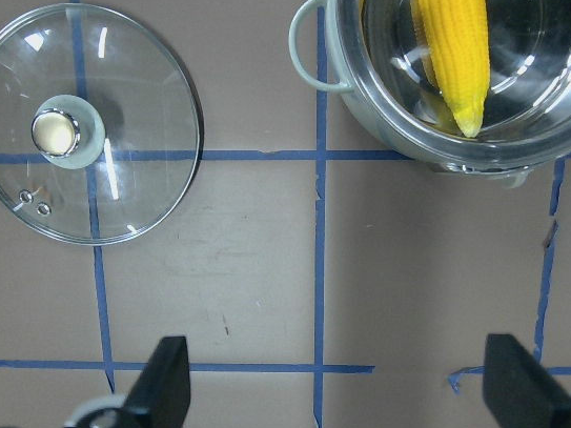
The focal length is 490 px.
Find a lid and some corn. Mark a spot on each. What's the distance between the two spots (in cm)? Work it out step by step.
Lid: pixel (84, 117), depth ≈ 45.2 cm
Corn: pixel (449, 4), depth ≈ 37.4 cm
Difference in the image plane ≈ 31.9 cm
Depth difference = 45.2 − 37.4 = 7.8 cm
Straight-line distance = √(difference in the image plane² + depth difference²) = √(31.9² + 7.8²) = 32.8 cm
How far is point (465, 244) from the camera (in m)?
0.51
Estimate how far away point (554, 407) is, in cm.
10.7
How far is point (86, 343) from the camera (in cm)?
54.9
